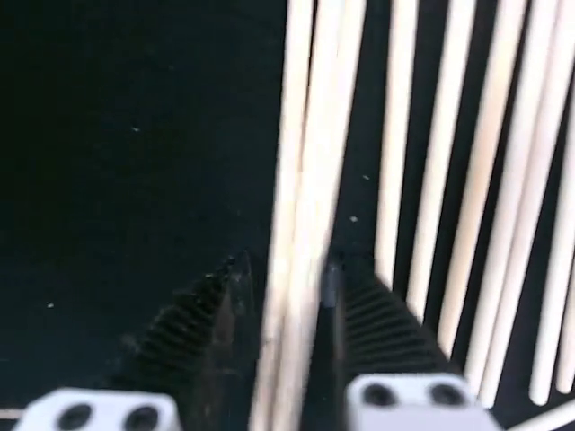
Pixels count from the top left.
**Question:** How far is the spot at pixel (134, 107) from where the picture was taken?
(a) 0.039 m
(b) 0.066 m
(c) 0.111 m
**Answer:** c

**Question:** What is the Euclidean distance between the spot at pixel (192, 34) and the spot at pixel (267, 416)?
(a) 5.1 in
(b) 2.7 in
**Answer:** a

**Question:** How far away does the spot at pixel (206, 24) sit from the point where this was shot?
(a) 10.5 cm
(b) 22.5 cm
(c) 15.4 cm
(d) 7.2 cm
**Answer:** a

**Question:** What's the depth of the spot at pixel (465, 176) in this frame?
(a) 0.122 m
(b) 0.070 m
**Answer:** a

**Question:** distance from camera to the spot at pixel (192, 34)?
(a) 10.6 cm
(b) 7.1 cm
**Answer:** a

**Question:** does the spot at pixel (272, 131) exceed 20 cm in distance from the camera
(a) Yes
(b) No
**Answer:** b

